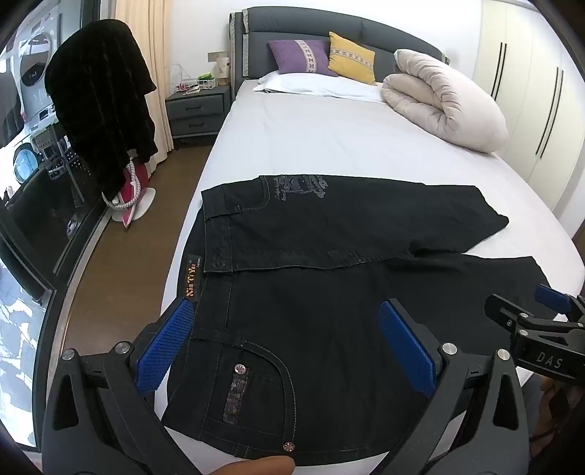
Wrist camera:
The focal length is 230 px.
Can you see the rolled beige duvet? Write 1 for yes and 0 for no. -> 1
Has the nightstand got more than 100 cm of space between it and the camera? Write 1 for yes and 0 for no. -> 1
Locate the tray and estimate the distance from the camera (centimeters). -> not visible
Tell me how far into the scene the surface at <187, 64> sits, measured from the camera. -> approx. 123.8 cm
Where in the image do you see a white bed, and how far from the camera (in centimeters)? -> <322, 143>, 58.5 cm
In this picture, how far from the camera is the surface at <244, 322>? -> approx. 22.3 cm
